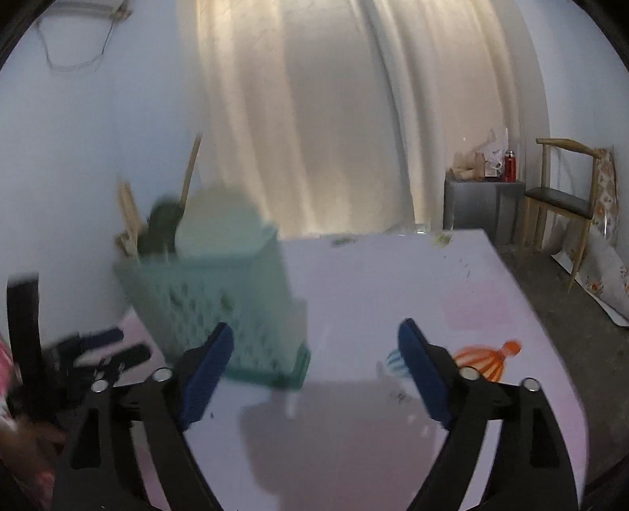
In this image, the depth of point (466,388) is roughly 6 cm.
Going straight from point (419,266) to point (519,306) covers 18 cm.
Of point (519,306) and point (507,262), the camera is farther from point (507,262).
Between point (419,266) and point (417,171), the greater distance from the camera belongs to point (417,171).
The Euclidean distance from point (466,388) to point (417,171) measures 137 cm.
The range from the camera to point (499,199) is 106 cm.
